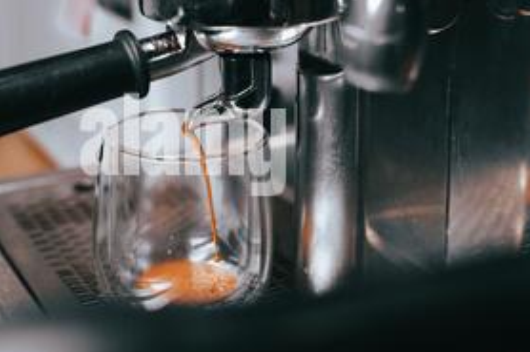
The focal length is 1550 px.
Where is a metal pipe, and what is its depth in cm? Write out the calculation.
Pixel: (326, 174)
Opposite edges: (325, 27), (326, 290)
Apparent size = √((326 - 325)² + (290 - 27)²) = 263 px
Actual size ≈ 10.0 cm
Depth = focal length · actual size / apparent size = 1550 · 10.0 / 263 = 58.9 cm
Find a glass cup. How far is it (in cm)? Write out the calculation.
Pixel: (182, 212)
Opposite edges: (180, 303), (183, 113)
Apparent size = √((183 - 180)² + (303 - 113)²) = 190 px
Actual size ≈ 7.0 cm
Depth = focal length · actual size / apparent size = 1550 · 7.0 / 190 = 57.1 cm
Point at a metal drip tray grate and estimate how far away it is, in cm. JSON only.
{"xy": [56, 280], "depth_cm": 63.5}
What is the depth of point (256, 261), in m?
0.57
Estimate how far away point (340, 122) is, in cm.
57.9
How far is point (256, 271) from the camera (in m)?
0.57
